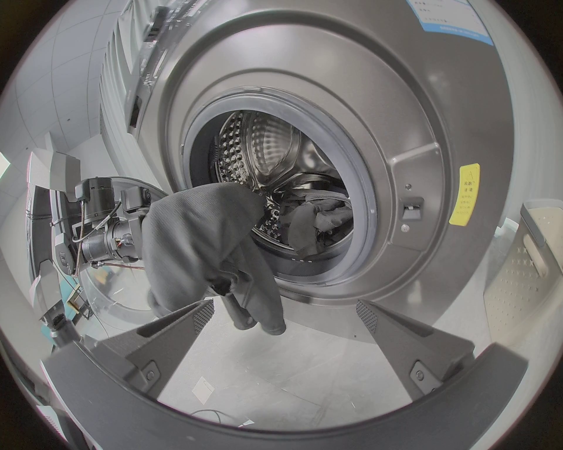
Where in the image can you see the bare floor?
(305, 370)

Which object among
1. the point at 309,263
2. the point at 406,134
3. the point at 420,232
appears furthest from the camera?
the point at 309,263

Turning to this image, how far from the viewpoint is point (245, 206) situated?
192 mm

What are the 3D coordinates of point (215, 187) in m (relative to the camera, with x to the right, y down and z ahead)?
(-0.078, -0.045, 0.171)

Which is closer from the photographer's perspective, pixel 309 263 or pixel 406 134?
pixel 406 134

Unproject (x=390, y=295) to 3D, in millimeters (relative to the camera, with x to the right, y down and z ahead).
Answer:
(160, 103, 183)

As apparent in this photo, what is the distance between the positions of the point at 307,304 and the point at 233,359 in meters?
0.420

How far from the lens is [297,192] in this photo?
0.405m

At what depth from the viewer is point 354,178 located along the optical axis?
0.123 metres

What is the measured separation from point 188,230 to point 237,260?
80 mm

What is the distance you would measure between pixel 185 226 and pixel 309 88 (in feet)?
0.558

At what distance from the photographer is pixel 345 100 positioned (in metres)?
0.091

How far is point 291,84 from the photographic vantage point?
0.327 feet

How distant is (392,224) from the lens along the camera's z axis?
132mm

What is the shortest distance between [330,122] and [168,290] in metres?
0.221

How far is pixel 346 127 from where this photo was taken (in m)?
0.104

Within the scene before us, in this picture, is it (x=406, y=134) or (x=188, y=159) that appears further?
(x=188, y=159)

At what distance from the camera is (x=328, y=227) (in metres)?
0.280
